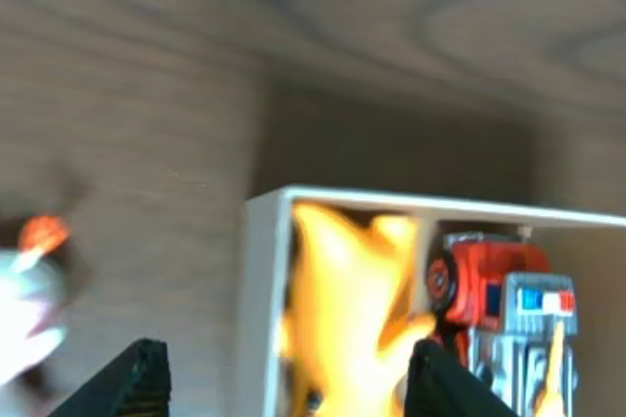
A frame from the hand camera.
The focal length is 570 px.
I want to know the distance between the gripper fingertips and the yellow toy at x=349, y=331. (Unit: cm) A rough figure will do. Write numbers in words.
eighteen centimetres

